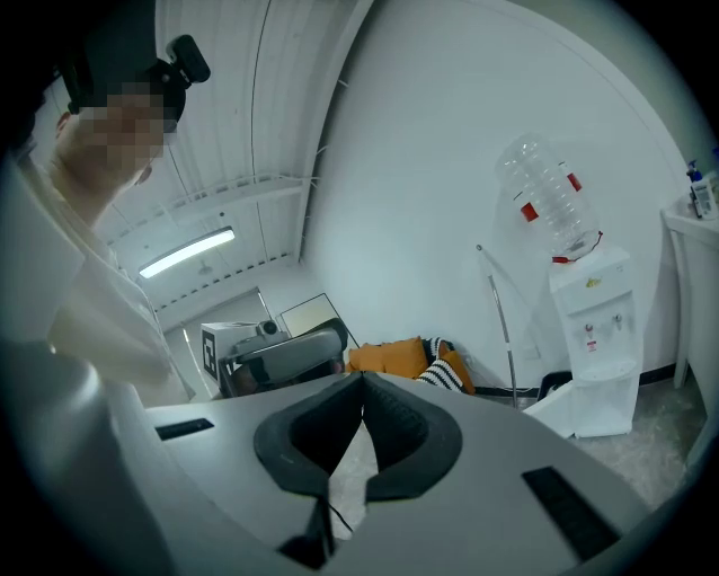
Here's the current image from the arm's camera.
Comparing the surface at (384, 366) with the surface at (513, 249), the object at greater depth is the surface at (384, 366).
A straight line from the surface at (302, 326) to the surface at (384, 366) would be 6.1 feet long.
Ranking the surface at (462, 375) and the surface at (302, 326) by depth, the farther comes out as the surface at (302, 326).
In this image, the depth of the surface at (274, 253) is roughly 10.3 feet.
The distance between the lens and the surface at (318, 182) is 6.1 feet.
The estimated depth of the surface at (384, 162) from the camera is 3.4 feet.
